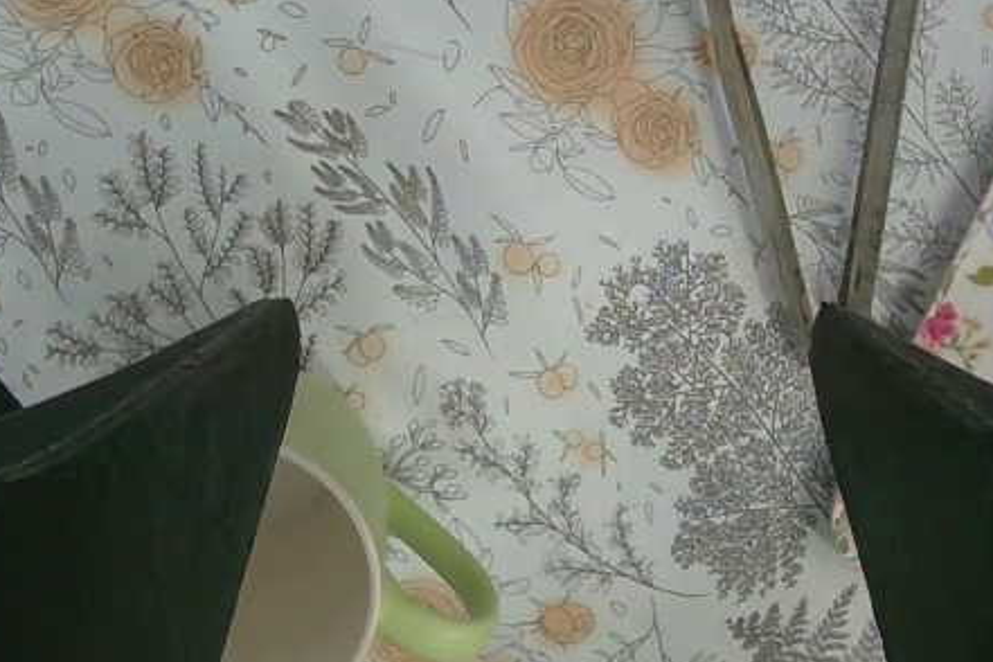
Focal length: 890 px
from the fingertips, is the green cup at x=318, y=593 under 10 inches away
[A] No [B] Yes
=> [B] Yes
